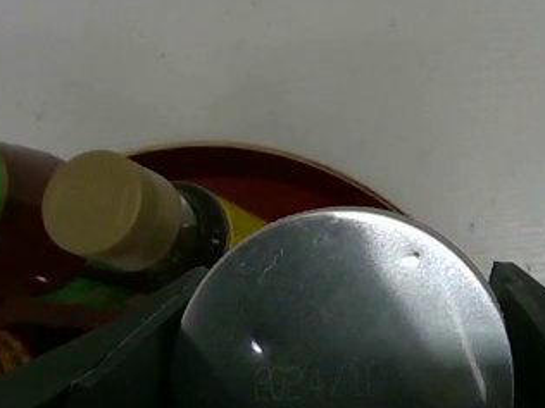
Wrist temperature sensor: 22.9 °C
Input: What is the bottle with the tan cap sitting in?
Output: A dark red, rounded container.
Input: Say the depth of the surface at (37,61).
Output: 39.2 centimeters
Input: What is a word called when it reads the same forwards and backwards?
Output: It is called a palindrome.
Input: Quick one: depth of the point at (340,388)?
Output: 10.4 centimeters
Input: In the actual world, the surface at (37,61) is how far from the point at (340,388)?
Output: 33.7 centimeters
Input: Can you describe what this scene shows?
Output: A round metal can end fills the lower part of the view, with dark gripper parts on either side of it. Behind it is a dark red, rounded container holding a bottle with a tan cap and some other items. The background is a plain pale surface.
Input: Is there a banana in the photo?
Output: No, there isn't.
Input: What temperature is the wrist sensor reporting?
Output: 22.9 °C
